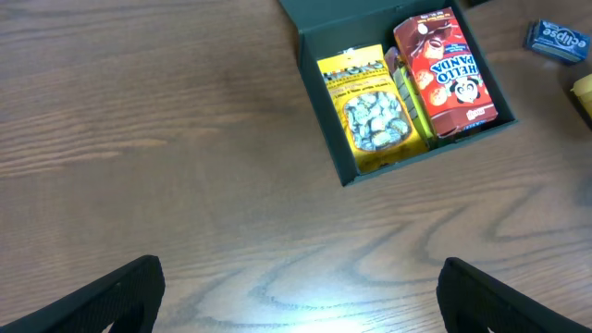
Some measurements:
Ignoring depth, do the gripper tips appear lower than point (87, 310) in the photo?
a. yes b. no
b
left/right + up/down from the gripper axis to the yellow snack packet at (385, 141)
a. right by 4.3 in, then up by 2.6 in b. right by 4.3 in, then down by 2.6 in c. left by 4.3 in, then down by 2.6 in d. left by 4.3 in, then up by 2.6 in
b
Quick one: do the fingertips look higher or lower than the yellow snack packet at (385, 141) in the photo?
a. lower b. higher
a
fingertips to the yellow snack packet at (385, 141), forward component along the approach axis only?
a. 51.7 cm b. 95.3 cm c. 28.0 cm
c
